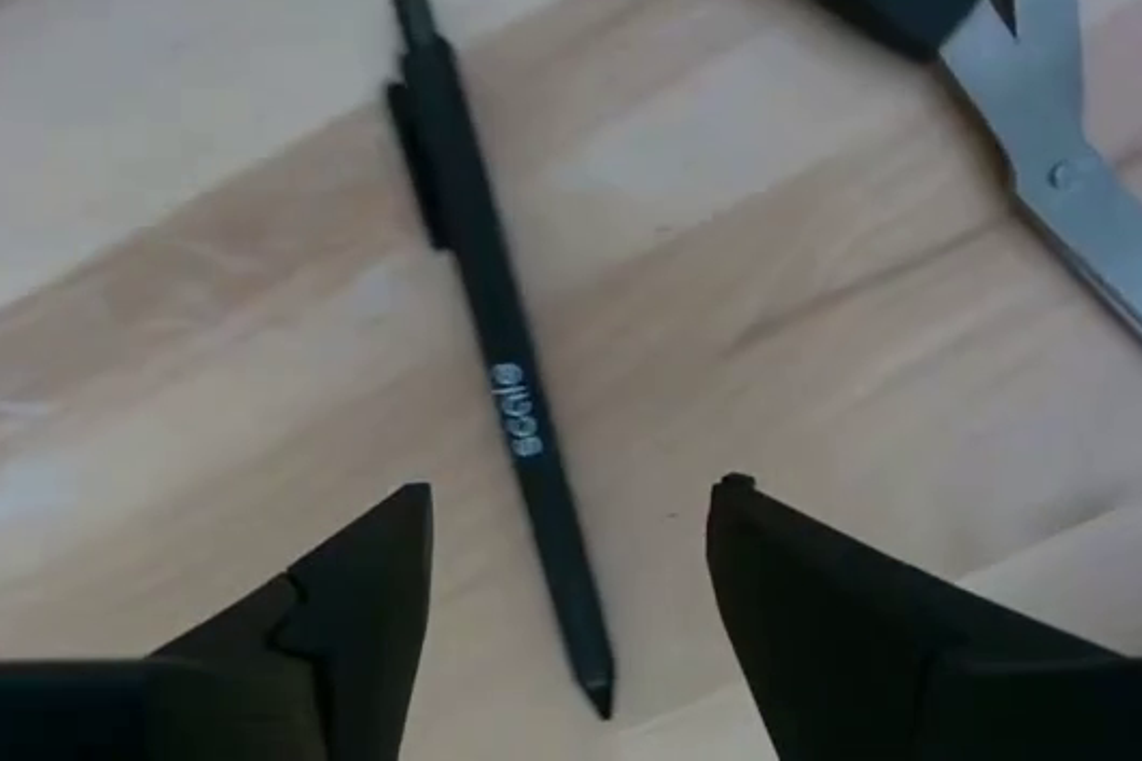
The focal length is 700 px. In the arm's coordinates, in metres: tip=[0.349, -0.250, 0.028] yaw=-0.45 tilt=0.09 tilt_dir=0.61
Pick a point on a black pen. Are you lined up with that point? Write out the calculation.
Black pen: pixel (427, 100)
Where the gripper would land: (544, 443)
Gap right in the picture ≈ -0.020 m
Gap up in the picture ≈ 0.062 m
Picture right, in the arm's axes = (cos(yaw), sin(yaw)) = (cos(-0.45), sin(-0.45)) = (0.900, -0.435)
Picture up, in the arm's axes = (-sin(yaw), cos(yaw)) = (0.435, 0.900)
Move = gap right * picture right + gap up * picture up = -0.020 * (0.900, -0.435) + 0.062 * (0.435, 0.900) = (0.009, 0.065) m
Target = tip + move = (0.349, -0.250) + (0.009, 0.065) = (0.358, -0.185) m
Distance to move = sqrt(0.009^2 + 0.065^2) = 0.066 m
Lined up (within 0.02 m)? 0.066 >= 0.02, so no
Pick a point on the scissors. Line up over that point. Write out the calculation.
Scissors: pixel (996, 29)
Where the gripper would land: (544, 443)
Gap right in the picture ≈ 0.075 m
Gap up in the picture ≈ 0.073 m
Picture right, in the arm's axes = (cos(yaw), sin(yaw)) = (cos(-0.45), sin(-0.45)) = (0.900, -0.435)
Picture up, in the arm's axes = (-sin(yaw), cos(yaw)) = (0.435, 0.900)
Move = gap right * picture right + gap up * picture up = 0.075 * (0.900, -0.435) + 0.073 * (0.435, 0.900) = (0.099, 0.033) m
Target = tip + move = (0.349, -0.250) + (0.099, 0.033) = (0.448, -0.217) m
Distance to move = sqrt(0.099^2 + 0.033^2) = 0.104 m
Lined up before moving (within 0.02 m)? 0.104 >= 0.02, so no
